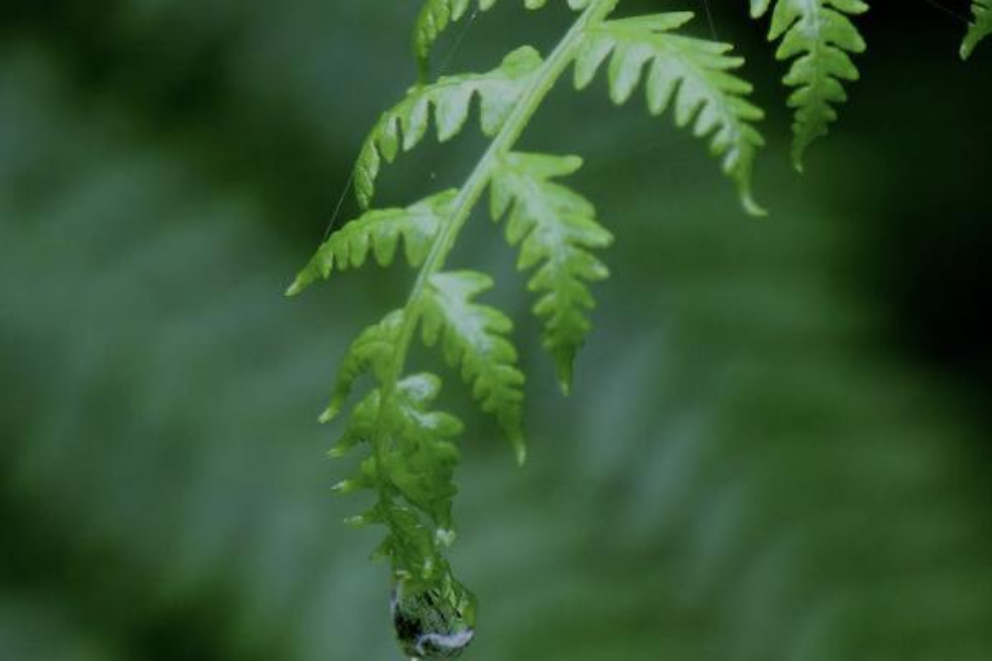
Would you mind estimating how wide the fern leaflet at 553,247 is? 0.6 cm wide.
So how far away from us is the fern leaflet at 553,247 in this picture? Maybe 14.0 cm.
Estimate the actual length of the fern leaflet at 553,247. close to 1.5 cm
